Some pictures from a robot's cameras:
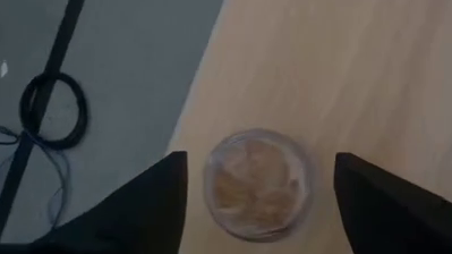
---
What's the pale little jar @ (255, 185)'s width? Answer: around 0.051 metres
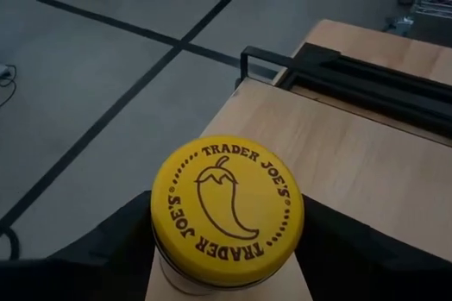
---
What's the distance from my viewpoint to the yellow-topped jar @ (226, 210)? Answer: around 0.078 metres
